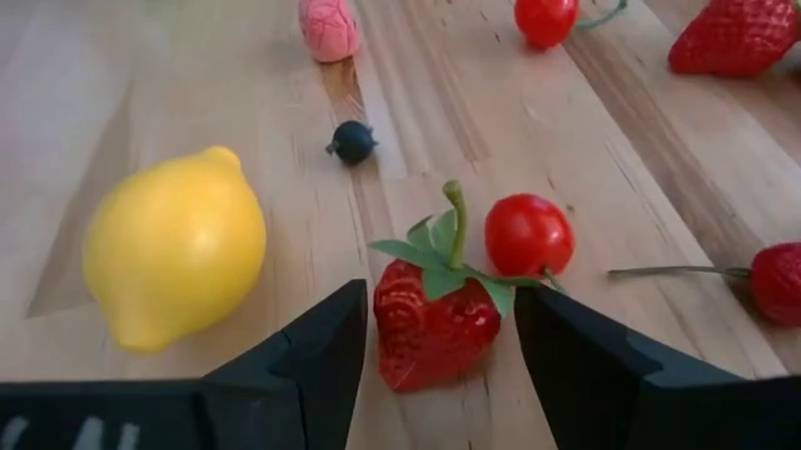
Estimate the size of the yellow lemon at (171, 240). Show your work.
Real span ≈ 4.6 cm
Opposite edges: (138, 172), (213, 323)
Apparent span = √((213 - 138)² + (323 - 172)²) = 169 px
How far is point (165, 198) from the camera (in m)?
0.104
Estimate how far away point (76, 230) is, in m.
0.150
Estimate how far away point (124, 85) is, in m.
0.192
